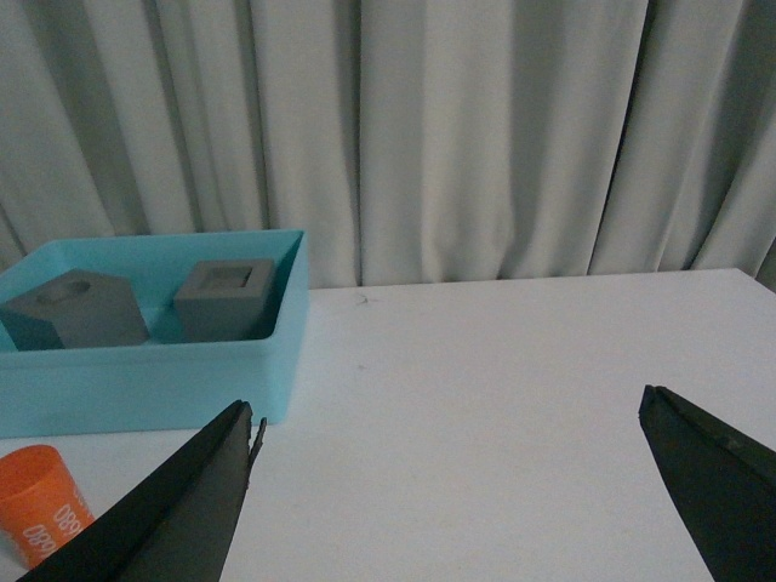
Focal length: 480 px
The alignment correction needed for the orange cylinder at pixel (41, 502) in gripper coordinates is 235 mm to the left and 203 mm down.
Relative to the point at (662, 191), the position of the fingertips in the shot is lower.
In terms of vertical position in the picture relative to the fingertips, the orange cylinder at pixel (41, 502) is further down.
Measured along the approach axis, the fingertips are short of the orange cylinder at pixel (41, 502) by 126 mm.
